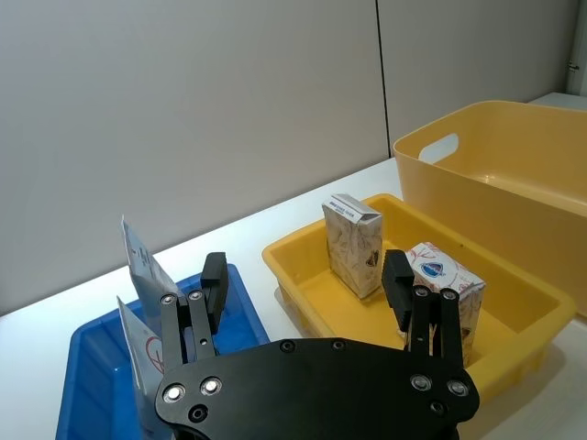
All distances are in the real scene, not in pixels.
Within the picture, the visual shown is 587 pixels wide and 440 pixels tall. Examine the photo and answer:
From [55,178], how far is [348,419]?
548mm

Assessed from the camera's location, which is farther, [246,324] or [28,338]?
[28,338]

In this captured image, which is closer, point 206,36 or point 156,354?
point 156,354

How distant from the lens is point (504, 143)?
1.732 feet

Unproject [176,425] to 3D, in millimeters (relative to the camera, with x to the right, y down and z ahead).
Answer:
(-31, 54, 96)

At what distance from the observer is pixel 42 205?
1.678 feet

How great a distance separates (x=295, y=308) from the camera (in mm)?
424

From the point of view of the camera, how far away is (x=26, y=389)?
0.42 m

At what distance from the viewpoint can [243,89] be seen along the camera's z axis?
21.48 inches

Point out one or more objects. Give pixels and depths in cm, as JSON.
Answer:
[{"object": "cartons", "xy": [354, 242], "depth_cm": 38.5}]

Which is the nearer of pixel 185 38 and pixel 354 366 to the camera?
pixel 354 366

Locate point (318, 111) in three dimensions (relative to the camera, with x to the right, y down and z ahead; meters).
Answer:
(0.042, -0.192, 0.614)

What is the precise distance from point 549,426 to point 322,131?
503 mm

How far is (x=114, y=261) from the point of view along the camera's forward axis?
598 mm

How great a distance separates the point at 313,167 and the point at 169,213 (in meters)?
0.26

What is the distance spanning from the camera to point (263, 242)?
0.57 metres

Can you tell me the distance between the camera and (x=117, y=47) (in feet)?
1.50

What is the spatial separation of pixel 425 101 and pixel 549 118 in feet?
0.86
